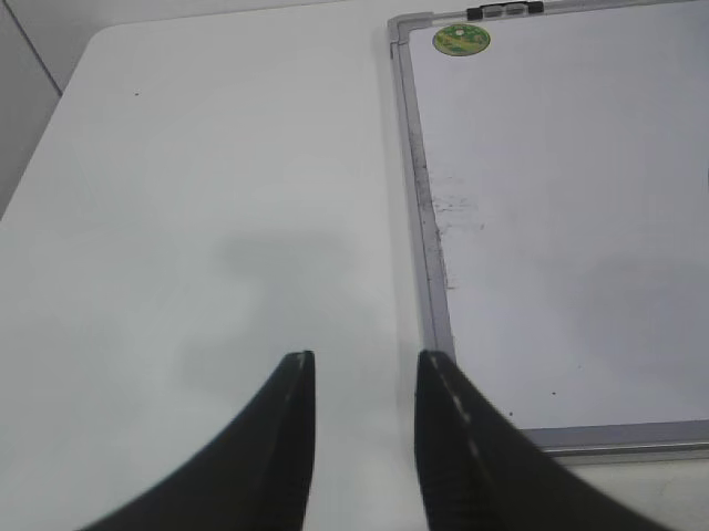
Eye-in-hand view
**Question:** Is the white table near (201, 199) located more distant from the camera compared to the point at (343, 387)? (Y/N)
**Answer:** Y

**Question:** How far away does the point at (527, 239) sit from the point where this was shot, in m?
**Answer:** approximately 0.387 meters

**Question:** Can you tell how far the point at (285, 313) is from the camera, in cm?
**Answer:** approximately 37.8 centimeters

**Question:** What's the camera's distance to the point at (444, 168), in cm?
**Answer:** approximately 43.9 centimeters

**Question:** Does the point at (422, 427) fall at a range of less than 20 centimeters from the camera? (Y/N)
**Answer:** Y

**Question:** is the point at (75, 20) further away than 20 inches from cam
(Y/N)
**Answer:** Y

